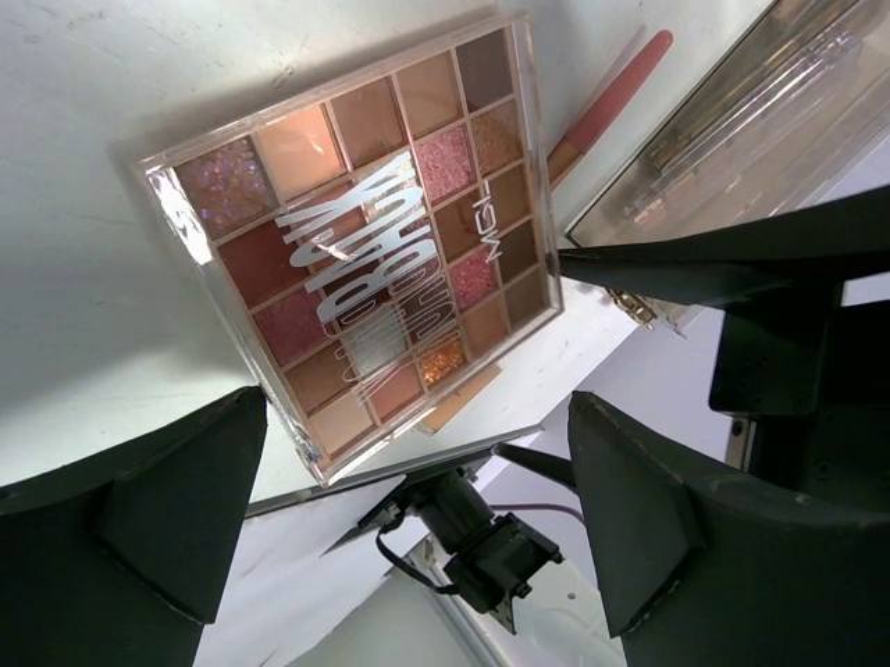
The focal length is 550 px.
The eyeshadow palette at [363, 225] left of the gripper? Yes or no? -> Yes.
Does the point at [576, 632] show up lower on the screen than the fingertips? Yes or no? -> Yes.
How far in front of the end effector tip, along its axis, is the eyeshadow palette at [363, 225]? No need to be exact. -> 3 cm.
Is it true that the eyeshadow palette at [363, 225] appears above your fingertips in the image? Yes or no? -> Yes.
